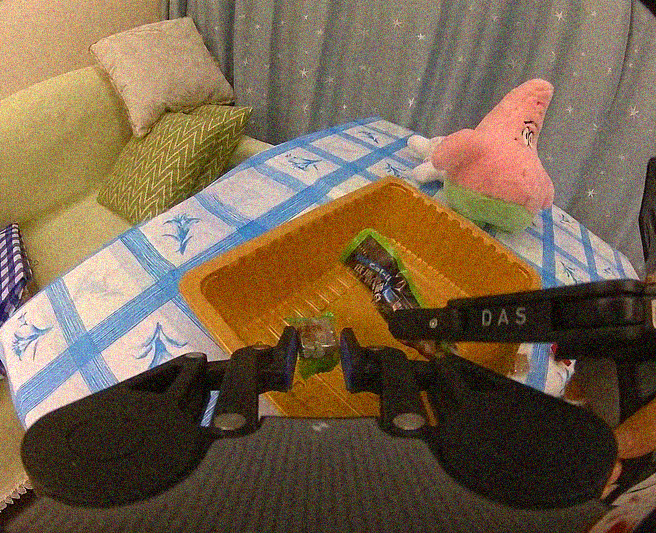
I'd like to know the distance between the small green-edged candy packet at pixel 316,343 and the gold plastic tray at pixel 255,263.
It comes to 11.3cm.
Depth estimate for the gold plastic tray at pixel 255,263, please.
Its depth is about 23.6cm.
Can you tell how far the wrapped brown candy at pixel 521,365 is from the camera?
About 24.6cm from the camera.
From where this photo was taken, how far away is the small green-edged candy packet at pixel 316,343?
It's roughly 14.1cm from the lens.
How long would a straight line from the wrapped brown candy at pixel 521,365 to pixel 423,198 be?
It comes to 21.1cm.
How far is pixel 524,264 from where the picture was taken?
Around 27.1cm.
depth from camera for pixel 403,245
35.5cm or so.
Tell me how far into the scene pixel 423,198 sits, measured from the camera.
About 32.6cm from the camera.
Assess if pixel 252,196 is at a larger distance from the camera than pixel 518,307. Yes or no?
yes
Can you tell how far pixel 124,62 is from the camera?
The depth is 67.0cm.
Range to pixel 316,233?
It's about 27.8cm away.
